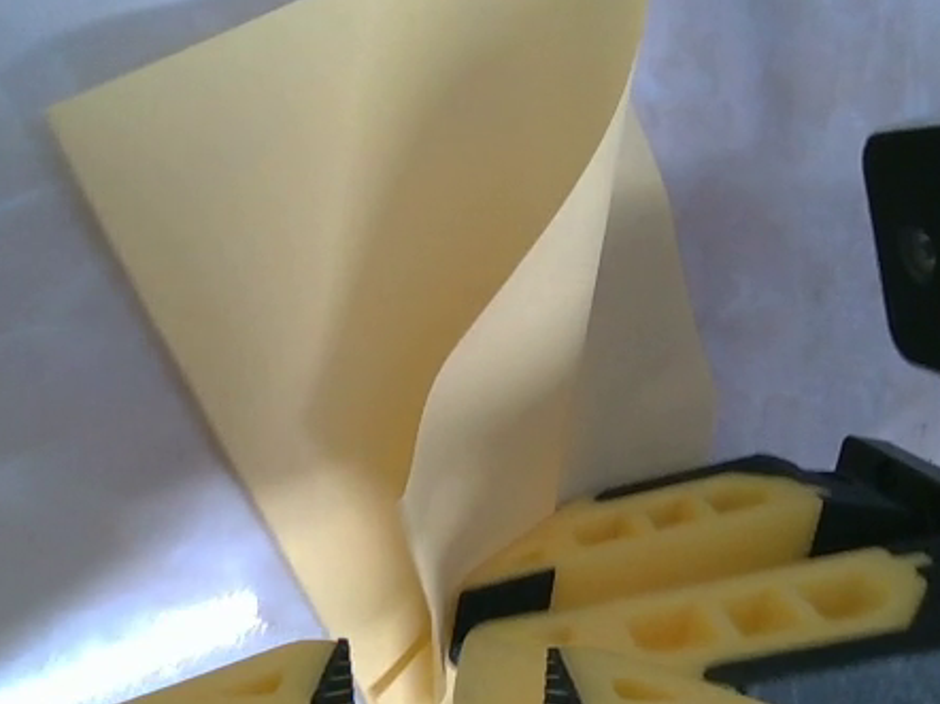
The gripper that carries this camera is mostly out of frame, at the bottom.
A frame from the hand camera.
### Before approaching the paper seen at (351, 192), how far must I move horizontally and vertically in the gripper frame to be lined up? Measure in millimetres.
14 to the left, then 43 up

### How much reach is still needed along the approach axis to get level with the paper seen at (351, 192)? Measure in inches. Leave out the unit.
2.0

